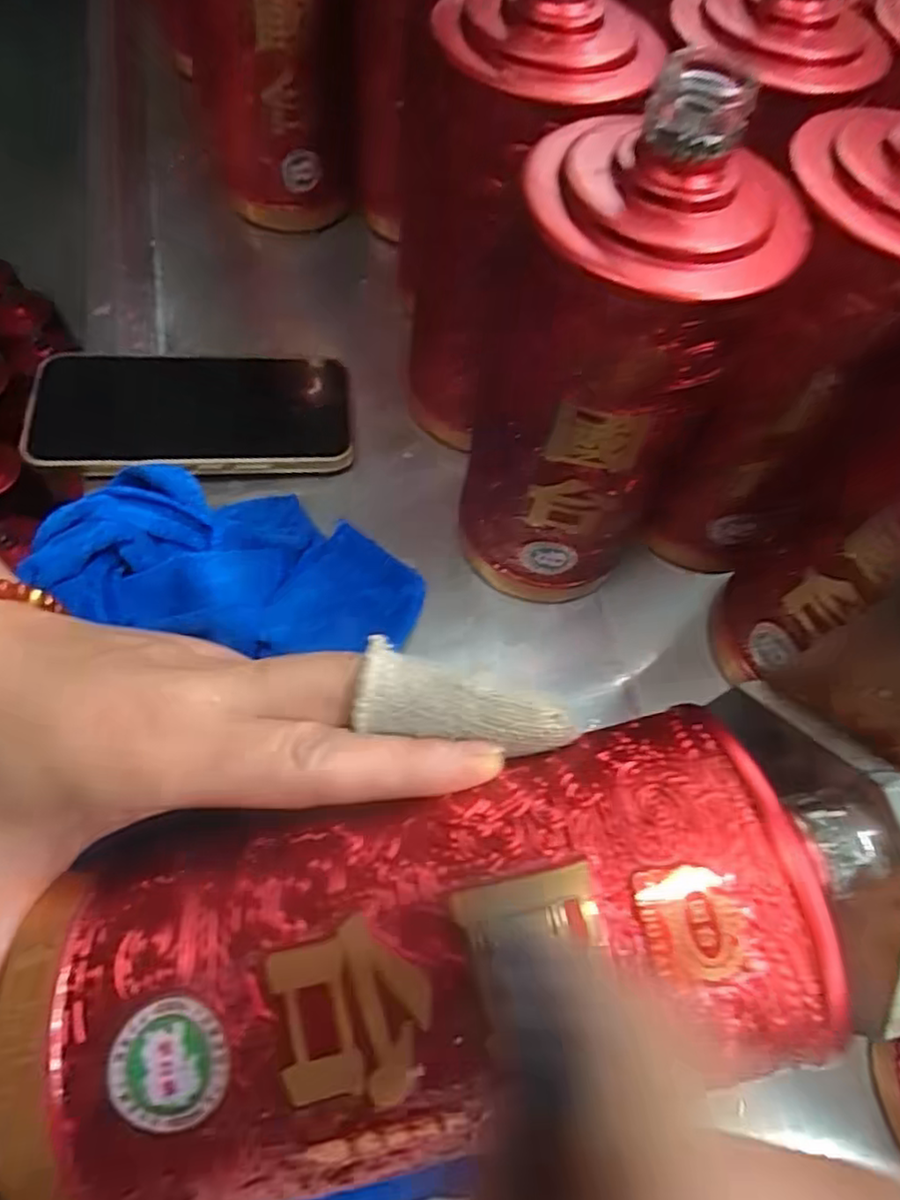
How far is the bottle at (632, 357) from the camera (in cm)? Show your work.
Edge pixels: (750, 76), (462, 545)
True span ≈ 20.5 cm
Span in pixels = sqrt((750 - 462)^2 + (545 - 76)^2) = 550 px
Focal length ≈ 670 px
Depth = focal length * true span / span in pixels = 670 * 20.5 / 550 = 25.0 cm
